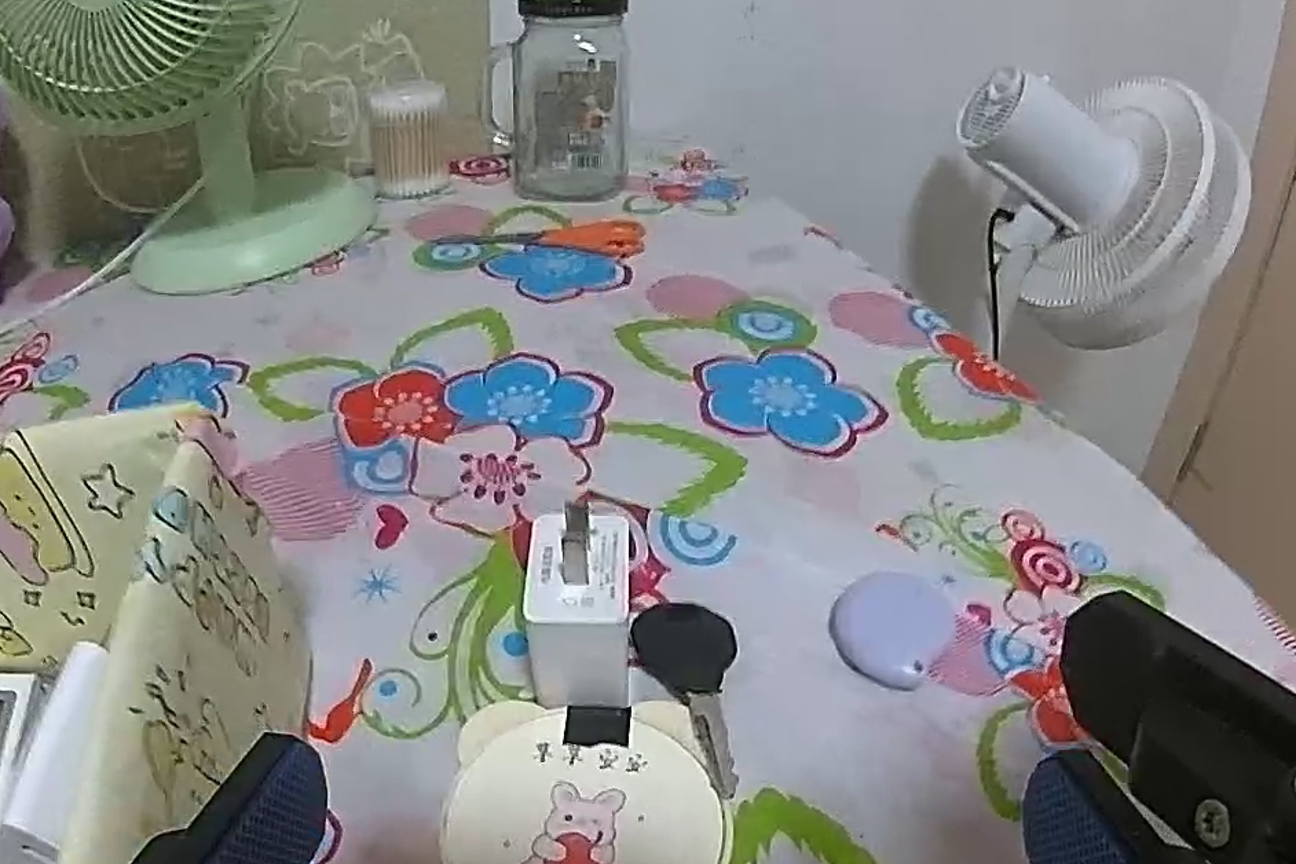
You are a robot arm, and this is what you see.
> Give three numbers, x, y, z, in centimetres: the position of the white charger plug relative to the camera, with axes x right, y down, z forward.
-2.3, 2.6, 21.2
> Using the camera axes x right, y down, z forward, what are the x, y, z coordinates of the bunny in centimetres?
-2.0, 8.5, 19.6
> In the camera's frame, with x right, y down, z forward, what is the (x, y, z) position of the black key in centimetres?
0.6, 4.4, 25.1
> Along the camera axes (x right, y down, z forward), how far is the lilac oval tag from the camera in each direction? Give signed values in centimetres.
7.1, 3.9, 25.7
